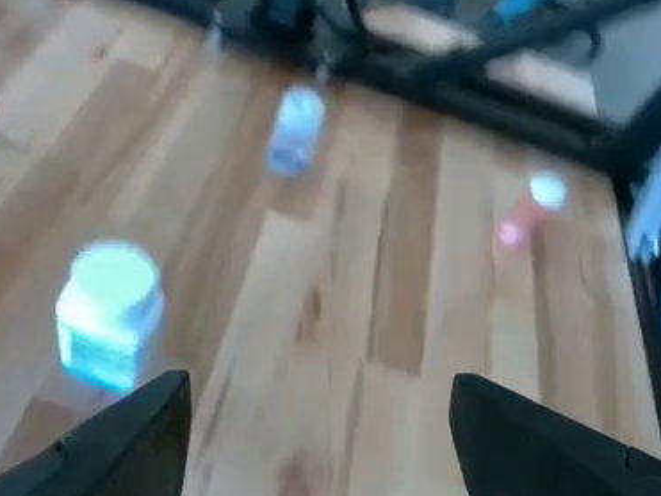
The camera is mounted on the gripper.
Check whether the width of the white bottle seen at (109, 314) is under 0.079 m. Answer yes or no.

yes

